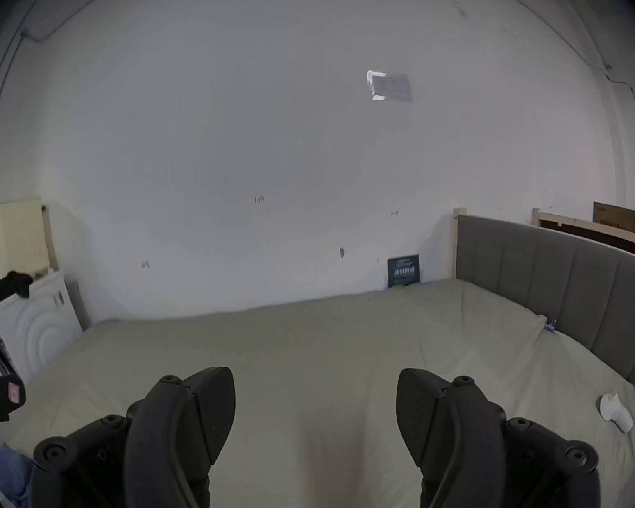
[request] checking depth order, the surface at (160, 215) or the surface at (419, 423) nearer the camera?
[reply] the surface at (419, 423)
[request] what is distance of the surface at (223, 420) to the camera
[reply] 3.2 inches
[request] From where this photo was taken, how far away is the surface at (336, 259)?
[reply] 41.8 inches
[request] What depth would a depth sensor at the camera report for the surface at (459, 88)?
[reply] 37.0 inches
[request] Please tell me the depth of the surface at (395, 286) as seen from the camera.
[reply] 43.4 inches
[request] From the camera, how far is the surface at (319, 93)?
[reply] 35.6 inches
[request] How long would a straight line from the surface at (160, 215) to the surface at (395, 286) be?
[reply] 46.8 inches
